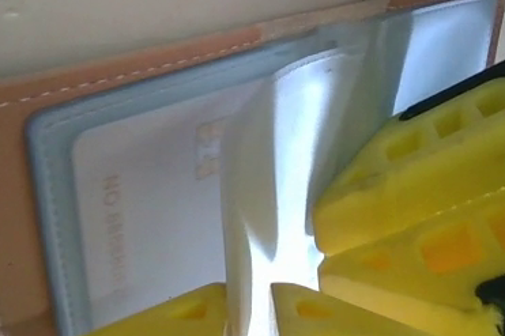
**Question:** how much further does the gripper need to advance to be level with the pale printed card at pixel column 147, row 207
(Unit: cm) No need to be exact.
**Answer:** 1

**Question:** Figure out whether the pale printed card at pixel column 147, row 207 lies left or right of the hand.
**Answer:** left

